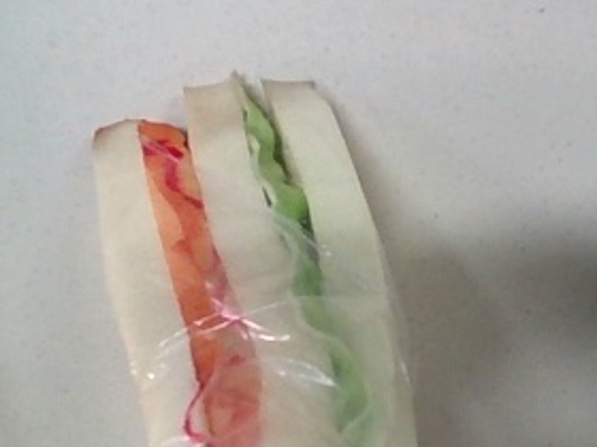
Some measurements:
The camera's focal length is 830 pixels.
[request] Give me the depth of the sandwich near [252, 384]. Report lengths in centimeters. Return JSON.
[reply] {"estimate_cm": 12.3}
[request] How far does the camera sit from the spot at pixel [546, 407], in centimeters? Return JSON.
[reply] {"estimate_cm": 17.9}
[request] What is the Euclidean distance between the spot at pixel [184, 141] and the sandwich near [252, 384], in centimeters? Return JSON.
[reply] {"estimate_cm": 5.5}
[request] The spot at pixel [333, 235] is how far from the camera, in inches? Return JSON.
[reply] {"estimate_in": 5.5}
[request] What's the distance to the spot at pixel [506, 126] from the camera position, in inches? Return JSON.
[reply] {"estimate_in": 6.9}
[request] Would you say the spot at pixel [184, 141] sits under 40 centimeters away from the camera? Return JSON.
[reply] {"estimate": true}
